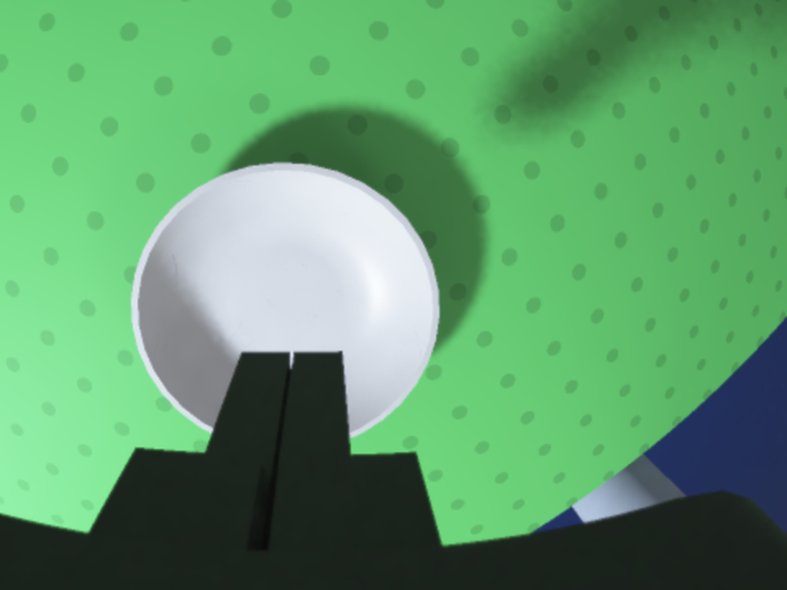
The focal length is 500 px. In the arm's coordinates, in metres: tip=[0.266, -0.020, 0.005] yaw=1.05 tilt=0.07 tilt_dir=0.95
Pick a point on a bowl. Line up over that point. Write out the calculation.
Bowl: at (284, 287)
Where the gripper would land: (290, 281)
Offset right in the image ≈ -0.004 m
Offset up in the image ≈ -0.003 m
Image right, in the arm's axes = (cos(yaw), sin(yaw)) = (cos(1.05), sin(1.05)) = (0.498, 0.867)
Image up, in the arm's axes = (-sin(yaw), cos(yaw)) = (-0.867, 0.498)
Move = offset right * image right + offset up * image up = -0.004 * (0.498, 0.867) + (-0.003) * (-0.867, 0.498) = (0.001, -0.005) m
New position = tip + move = (0.266, -0.020) + (0.001, -0.005) = (0.267, -0.025) m
Length of the move = sqrt(0.001^2 + (-0.005)^2) = 0.005 m
Lined up before moving (within 0.02 m)? 0.005 < 0.02, so yes
